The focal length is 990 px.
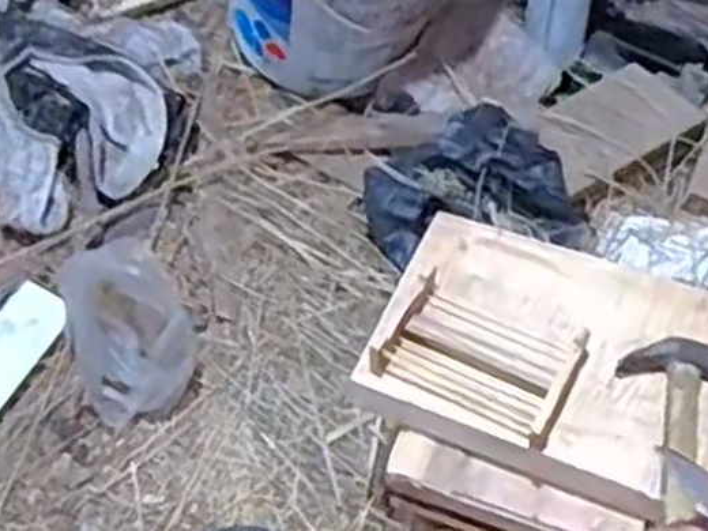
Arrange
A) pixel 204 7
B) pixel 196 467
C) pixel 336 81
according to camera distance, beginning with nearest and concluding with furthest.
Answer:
pixel 196 467, pixel 336 81, pixel 204 7

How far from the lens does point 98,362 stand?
0.96 meters

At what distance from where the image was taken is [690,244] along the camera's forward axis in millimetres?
1094

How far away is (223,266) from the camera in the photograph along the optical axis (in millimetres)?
1063

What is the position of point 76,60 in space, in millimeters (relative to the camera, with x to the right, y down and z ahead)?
(-322, -238, 1145)

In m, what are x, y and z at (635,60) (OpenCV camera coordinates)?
(0.352, -0.257, 1.260)

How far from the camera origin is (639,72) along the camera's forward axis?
4.101ft

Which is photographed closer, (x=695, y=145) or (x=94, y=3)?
(x=695, y=145)

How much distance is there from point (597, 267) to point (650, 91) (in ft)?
1.51

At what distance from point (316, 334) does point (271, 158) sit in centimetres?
26.0

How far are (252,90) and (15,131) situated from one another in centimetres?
30.5

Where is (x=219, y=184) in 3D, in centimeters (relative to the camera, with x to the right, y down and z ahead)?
(-15.3, -9.2, 113.0)

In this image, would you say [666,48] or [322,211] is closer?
[322,211]

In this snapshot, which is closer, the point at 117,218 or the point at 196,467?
the point at 196,467

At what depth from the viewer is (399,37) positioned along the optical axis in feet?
3.86

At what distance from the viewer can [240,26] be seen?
4.104 ft

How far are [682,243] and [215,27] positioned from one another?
2.147 feet

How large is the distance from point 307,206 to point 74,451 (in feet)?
1.24

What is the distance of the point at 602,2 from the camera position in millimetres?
1283

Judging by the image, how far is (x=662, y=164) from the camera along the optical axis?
1145 millimetres

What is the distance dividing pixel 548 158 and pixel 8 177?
1.954 ft

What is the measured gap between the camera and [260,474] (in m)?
0.94

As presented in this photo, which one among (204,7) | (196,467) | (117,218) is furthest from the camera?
(204,7)
